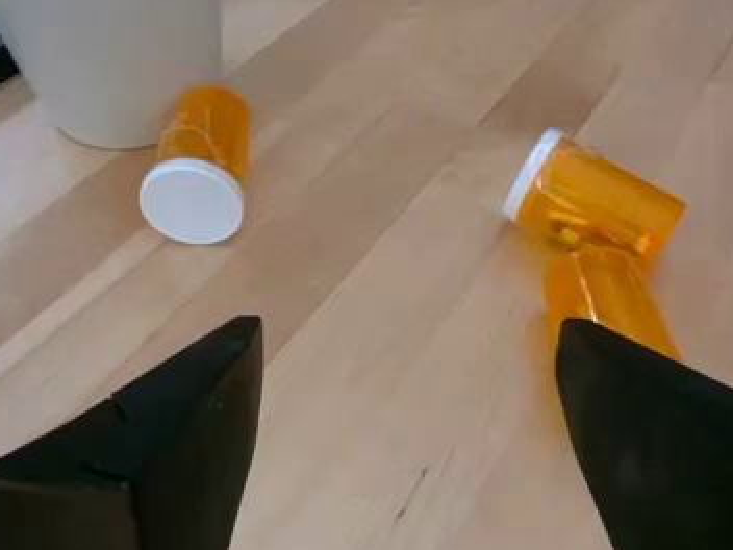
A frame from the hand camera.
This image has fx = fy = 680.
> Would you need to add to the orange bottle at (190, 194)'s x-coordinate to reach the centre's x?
yes
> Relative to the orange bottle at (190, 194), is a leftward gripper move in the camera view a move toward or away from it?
toward
